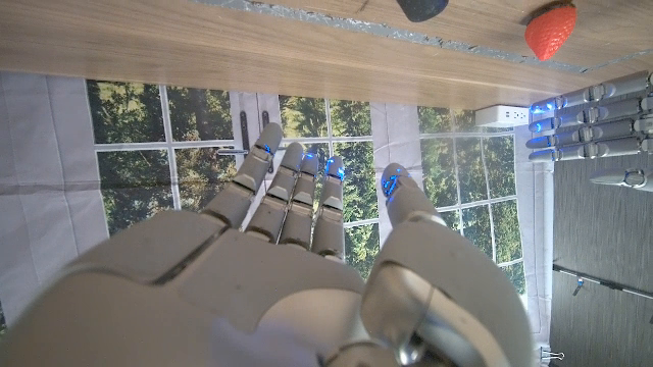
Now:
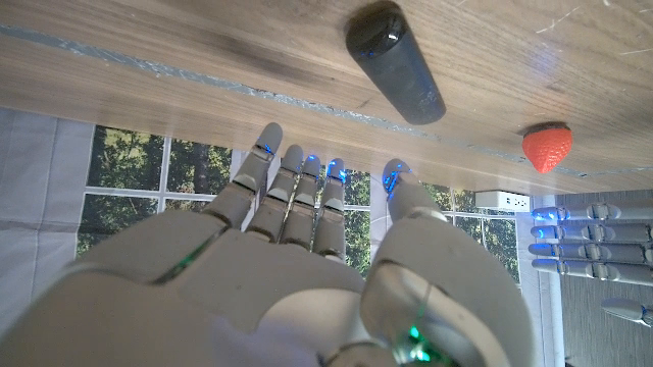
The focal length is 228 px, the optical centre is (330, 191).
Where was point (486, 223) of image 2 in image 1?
[485, 142]
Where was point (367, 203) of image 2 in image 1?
[369, 133]
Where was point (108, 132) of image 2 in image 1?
[100, 85]
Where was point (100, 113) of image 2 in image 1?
[89, 62]
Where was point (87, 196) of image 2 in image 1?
[98, 154]
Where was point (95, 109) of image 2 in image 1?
[83, 57]
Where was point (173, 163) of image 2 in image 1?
[174, 112]
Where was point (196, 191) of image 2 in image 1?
[201, 137]
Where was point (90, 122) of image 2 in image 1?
[79, 76]
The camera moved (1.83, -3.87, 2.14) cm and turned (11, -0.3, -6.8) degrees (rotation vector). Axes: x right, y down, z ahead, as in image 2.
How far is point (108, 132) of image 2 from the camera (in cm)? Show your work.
In image 1: (100, 85)
Lens distortion: small, but non-square pixels can throw off triangulation
Estimated depth ≈ 41.6 cm
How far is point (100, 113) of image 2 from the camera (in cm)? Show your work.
In image 1: (89, 62)
Lens distortion: small, but non-square pixels can throw off triangulation
Estimated depth ≈ 35.2 cm
